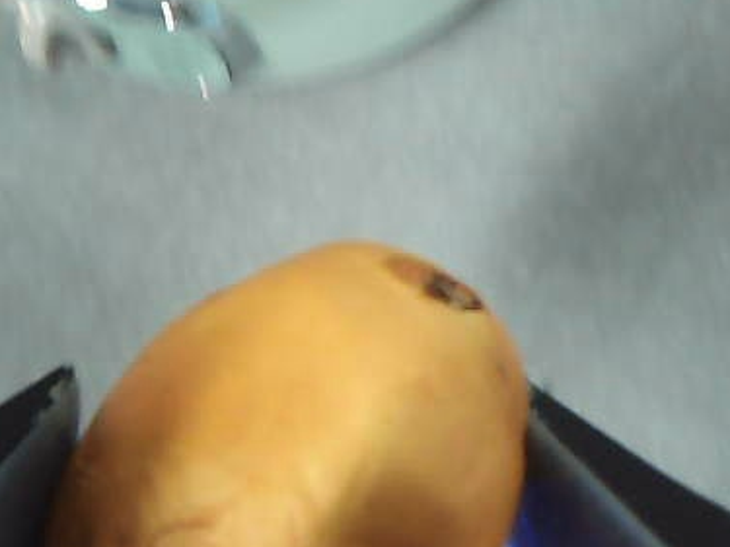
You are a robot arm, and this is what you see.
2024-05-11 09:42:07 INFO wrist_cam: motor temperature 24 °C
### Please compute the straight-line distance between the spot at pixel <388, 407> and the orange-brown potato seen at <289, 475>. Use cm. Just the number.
1.3

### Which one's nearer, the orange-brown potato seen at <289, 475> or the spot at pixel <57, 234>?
orange-brown potato seen at <289, 475>

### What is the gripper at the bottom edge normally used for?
It is used for grasping and holding objects.

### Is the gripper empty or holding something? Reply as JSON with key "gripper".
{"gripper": "holding something"}

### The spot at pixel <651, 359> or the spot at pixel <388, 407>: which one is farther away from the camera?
spot at pixel <651, 359>

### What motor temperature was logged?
24 °C

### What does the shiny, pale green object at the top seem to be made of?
Glass or clear plastic

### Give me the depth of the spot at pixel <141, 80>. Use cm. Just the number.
36.5

